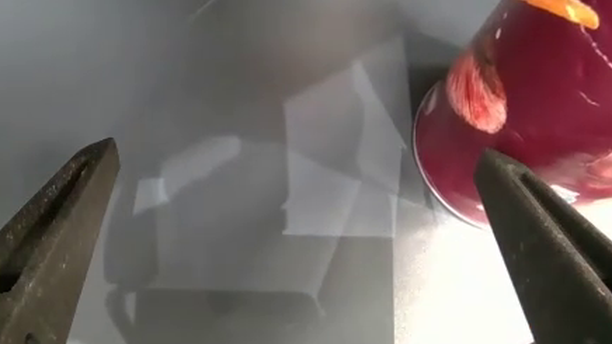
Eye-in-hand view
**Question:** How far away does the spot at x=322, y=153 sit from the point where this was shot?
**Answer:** It's about 7.1 in away.

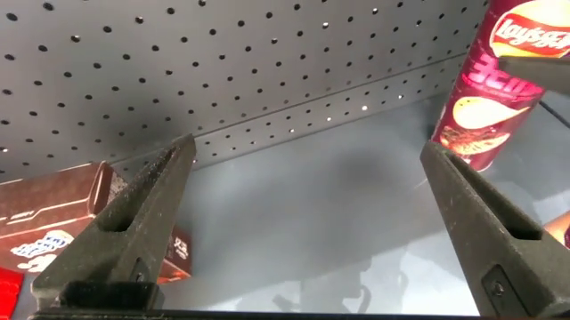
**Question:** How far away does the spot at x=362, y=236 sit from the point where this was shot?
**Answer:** It's about 11.6 in away.

